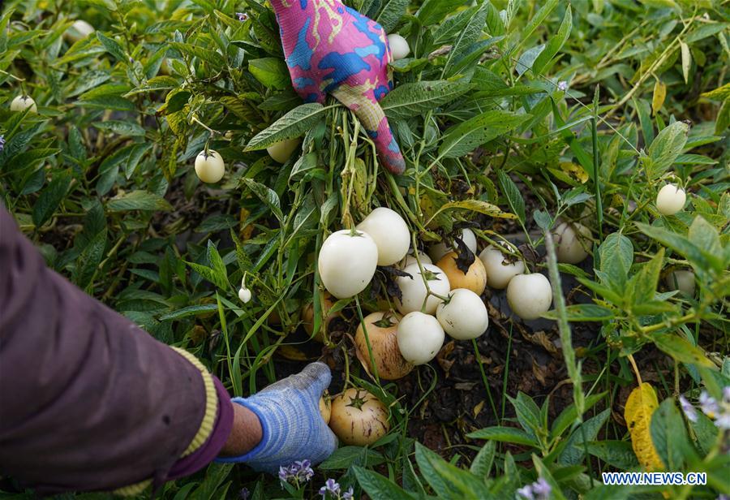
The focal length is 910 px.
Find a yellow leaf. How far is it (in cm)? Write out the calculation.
Pixel: (641, 425)
Endpoints: (638, 386), (647, 470)
Span in pixels = sqrt((647 - 638)**2 + (470 - 386)**2) = 84 px
Physical span ~ 9.1 cm
Distance = focal length * physical span / span in pixels = 910 * 9.1 / 84 = 98.6 cm
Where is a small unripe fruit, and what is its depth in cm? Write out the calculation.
Pixel: (530, 295)
Endpoints: (526, 274), (534, 319)
Span in pixels = sqrt((534 - 526)**2 + (319 - 274)**2) = 46 px
Physical span ~ 5.4 cm
Distance = focal length * physical span / span in pixels = 910 * 5.4 / 46 = 106.8 cm
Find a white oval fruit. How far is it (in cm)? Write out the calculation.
Pixel: (347, 262)
Endpoints: (336, 296), (358, 231)
Span in pixels = sqrt((358 - 336)**2 + (296 - 231)**2) = 69 px
Physical span ~ 7.4 cm
Distance = focal length * physical span / span in pixels = 910 * 7.4 / 69 = 97.6 cm
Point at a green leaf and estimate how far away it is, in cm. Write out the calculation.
Pixel: (478, 132)
Endpoints: (439, 149), (528, 114)
Span in pixels = sqrt((528 - 439)**2 + (149 - 114)**2) = 96 px
Physical span ~ 11.5 cm
Distance = focal length * physical span / span in pixels = 910 * 11.5 / 96 = 109.0 cm
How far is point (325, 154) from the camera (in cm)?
108.1
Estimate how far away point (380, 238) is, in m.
1.025
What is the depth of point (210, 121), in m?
1.175
